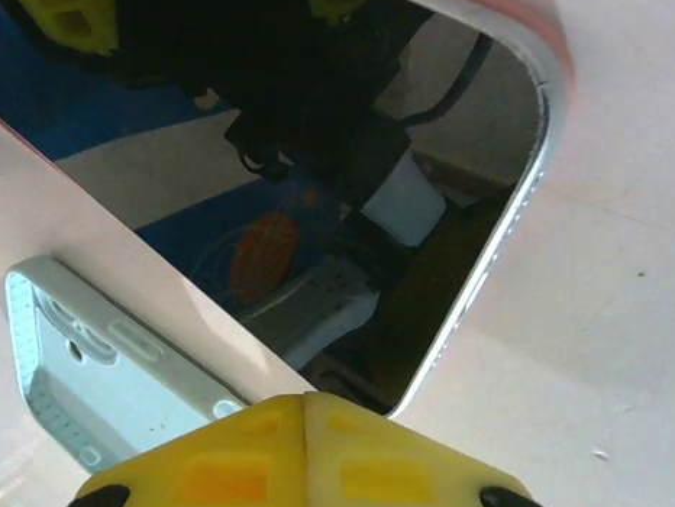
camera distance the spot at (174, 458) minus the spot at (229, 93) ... -39 mm
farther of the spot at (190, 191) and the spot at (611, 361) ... the spot at (190, 191)
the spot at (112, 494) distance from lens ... 63 mm
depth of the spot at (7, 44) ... 141 mm
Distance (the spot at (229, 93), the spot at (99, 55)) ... 39 mm
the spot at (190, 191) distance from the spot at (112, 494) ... 77 mm
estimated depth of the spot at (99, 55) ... 125 mm
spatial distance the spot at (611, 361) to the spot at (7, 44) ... 156 mm
